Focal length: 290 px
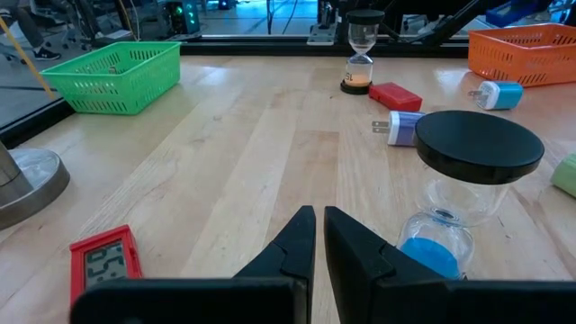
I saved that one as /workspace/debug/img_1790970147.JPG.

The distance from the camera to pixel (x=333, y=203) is 228 mm.
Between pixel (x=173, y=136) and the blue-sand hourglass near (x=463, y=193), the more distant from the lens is pixel (x=173, y=136).
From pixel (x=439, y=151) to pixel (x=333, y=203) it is 127 mm.
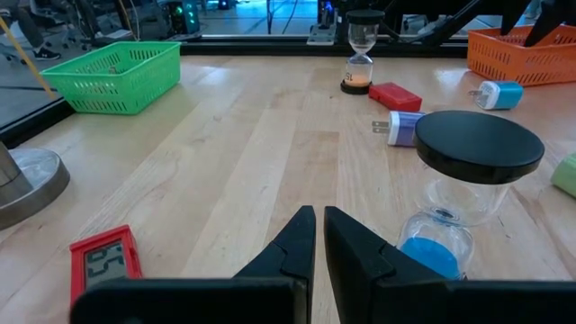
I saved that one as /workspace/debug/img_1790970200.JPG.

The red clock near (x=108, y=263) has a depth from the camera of 176 mm.
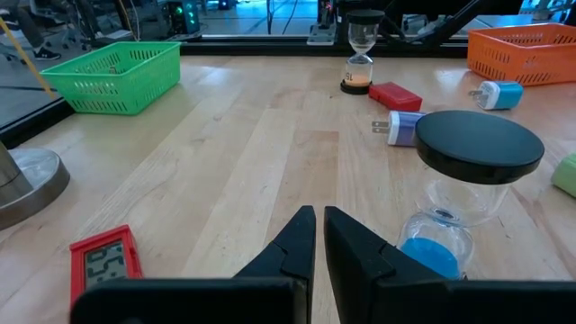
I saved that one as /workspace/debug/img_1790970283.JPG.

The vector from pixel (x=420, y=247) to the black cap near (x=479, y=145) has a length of 67 mm.
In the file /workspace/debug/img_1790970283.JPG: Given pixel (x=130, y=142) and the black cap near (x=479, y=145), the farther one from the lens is pixel (x=130, y=142).
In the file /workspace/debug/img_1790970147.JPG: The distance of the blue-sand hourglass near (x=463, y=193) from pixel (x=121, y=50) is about 515 mm.
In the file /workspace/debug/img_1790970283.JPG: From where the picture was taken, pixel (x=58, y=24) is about 3410 mm away.
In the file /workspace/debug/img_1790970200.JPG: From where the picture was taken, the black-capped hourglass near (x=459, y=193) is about 123 mm away.
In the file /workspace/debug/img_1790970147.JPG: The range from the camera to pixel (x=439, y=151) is 108 mm.
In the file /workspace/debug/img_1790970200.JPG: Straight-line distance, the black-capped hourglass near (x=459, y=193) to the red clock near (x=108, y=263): 196 mm.
